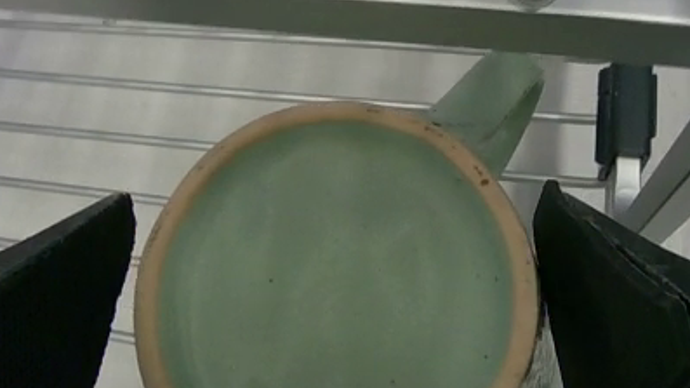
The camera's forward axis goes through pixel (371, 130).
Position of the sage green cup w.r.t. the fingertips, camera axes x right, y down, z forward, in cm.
(0.4, 1.2, -3.5)

